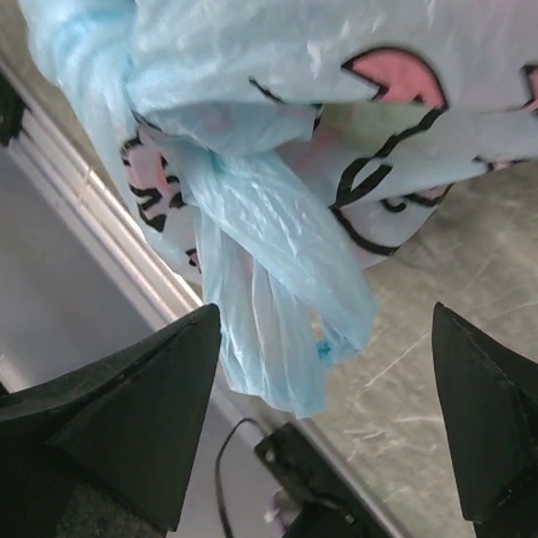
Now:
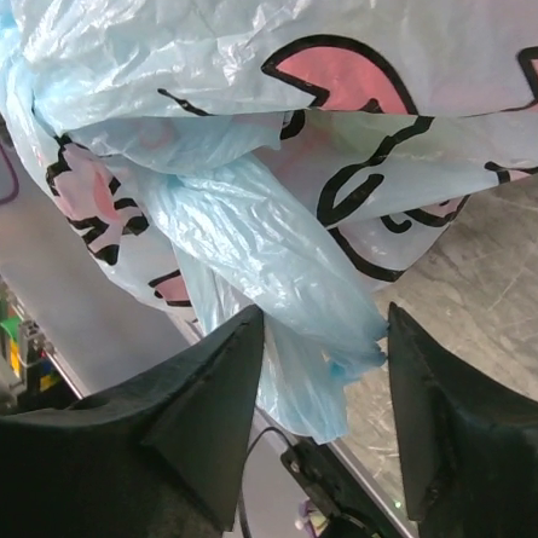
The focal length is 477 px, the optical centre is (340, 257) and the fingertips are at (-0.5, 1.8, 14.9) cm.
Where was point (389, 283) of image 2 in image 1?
[384, 258]
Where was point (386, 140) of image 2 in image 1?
[391, 138]
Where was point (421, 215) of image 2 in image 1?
[415, 198]
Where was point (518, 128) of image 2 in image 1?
[502, 128]
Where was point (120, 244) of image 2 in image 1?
[167, 215]
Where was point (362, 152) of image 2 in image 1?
[371, 148]
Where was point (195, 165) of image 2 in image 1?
[246, 148]
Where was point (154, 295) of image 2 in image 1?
[188, 263]
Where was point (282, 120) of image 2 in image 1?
[314, 116]
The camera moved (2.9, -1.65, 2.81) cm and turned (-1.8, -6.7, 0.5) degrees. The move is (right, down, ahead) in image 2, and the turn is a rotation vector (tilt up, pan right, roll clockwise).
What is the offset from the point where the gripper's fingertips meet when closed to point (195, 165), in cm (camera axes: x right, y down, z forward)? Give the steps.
Same point in image 1: (246, 148)
Lens distortion: small
Without the rotation = (246, 148) rotated by (1.8, 6.7, -0.5) degrees = (301, 135)
Parallax in x = 301 - 195 = 106 px
Pixels from centre = 301 - 340 = -39 px
Depth = (focal length * move right - pixels from centre * move ahead) / parallax = (477 * 2.9 - (-39) * 2.81) / 106 = (1383.3 - (-109.59)) / 106 = 1492.89 / 106 = 14.1 cm
Right of the camera = (x - centre x) * depth / focal length = (195 - 340) * 14.1 / 477 = -4.3 cm
Down from the camera = (y - centre y) * depth / focal length = (165 - 257) * 14.1 / 477 = -2.7 cm
From the fingertips = (right, down, depth) - fingertips = (-4.3, -2.7, 14.1) - (-0.5, 1.8, 14.9) = (-3.8, -4.5, -0.8) cm
Between the fingers? no
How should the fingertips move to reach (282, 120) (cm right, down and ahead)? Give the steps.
Same point in image 1: (314, 116)
Lens distortion: small
Without the rotation = (314, 116) rotated by (1.8, 6.7, -0.5) degrees = (369, 99)
Parallax in x = 369 - 282 = 87 px
Pixels from centre = 369 - 340 = 29 px
Depth = (focal length * move right - pixels from centre * move ahead) / parallax = (477 * 2.9 - 29 * 2.81) / 87 = (1383.3 - 81.49) / 87 = 1301.81 / 87 = 15.0 cm
Right of the camera = (x - centre x) * depth / focal length = (282 - 340) * 15.0 / 477 = -1.8 cm
Down from the camera = (y - centre y) * depth / focal length = (120 - 257) * 15.0 / 477 = -4.3 cm
From the fingertips = (right, down, depth) - fingertips = (-1.8, -4.3, 15.0) - (-0.5, 1.8, 14.9) = (-1.3, -6.1, 0.1) cm
Between the fingers? no
